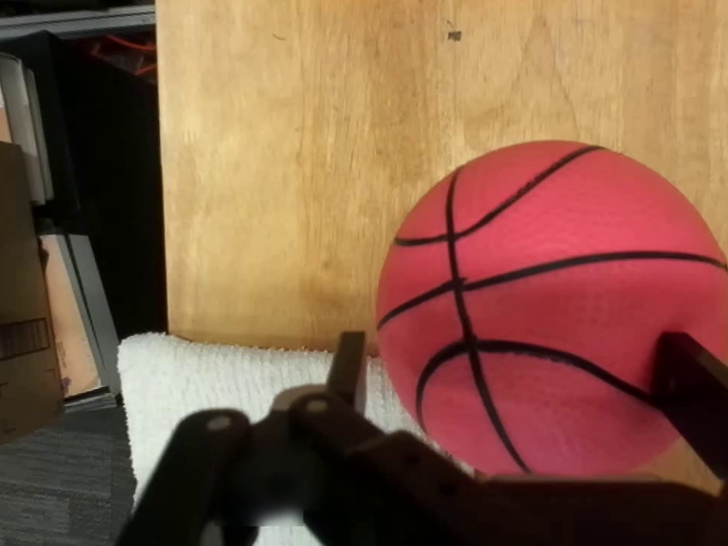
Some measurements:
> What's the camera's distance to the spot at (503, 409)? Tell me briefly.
From the viewpoint of this photo, the spot at (503, 409) is 15.4 centimetres away.
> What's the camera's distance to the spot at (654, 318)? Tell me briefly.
From the viewpoint of this photo, the spot at (654, 318) is 14.7 centimetres away.
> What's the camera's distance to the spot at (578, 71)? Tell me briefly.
From the viewpoint of this photo, the spot at (578, 71) is 24.2 centimetres away.
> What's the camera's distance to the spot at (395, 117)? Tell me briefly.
From the viewpoint of this photo, the spot at (395, 117) is 26.1 centimetres away.
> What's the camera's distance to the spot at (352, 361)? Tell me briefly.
From the viewpoint of this photo, the spot at (352, 361) is 13.8 centimetres away.
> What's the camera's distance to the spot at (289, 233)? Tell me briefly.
From the viewpoint of this photo, the spot at (289, 233) is 27.5 centimetres away.
